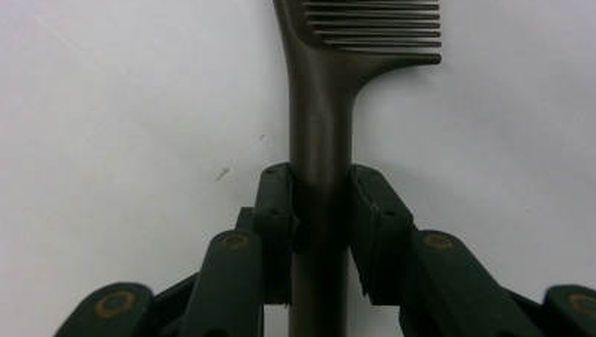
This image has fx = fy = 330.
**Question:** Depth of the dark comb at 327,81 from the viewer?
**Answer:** ~7.7 cm.

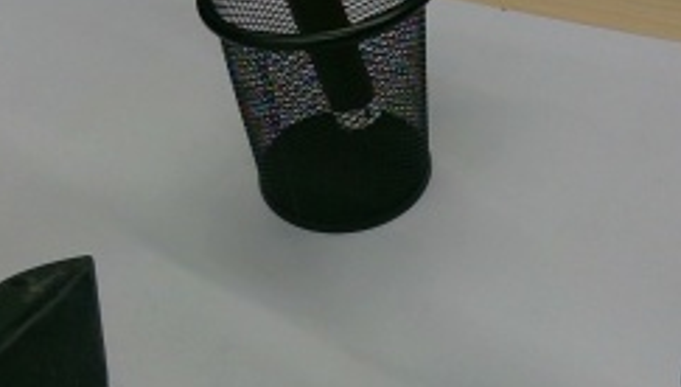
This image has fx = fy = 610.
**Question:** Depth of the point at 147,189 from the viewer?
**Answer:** ~30.4 cm.

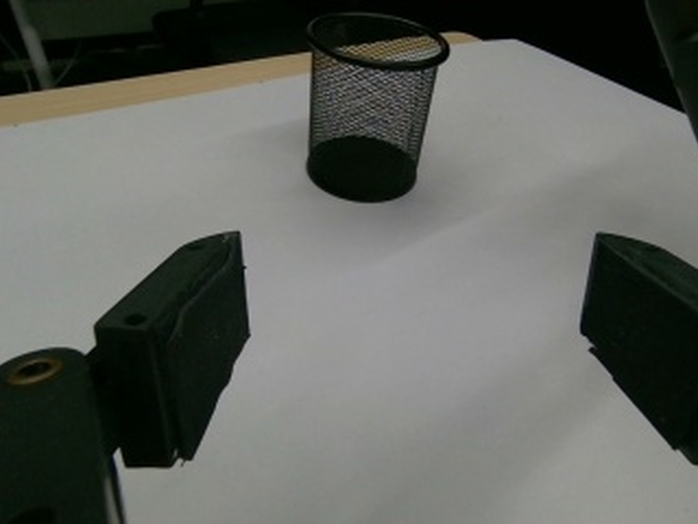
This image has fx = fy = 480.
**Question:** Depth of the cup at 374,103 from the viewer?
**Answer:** ~28.2 cm.

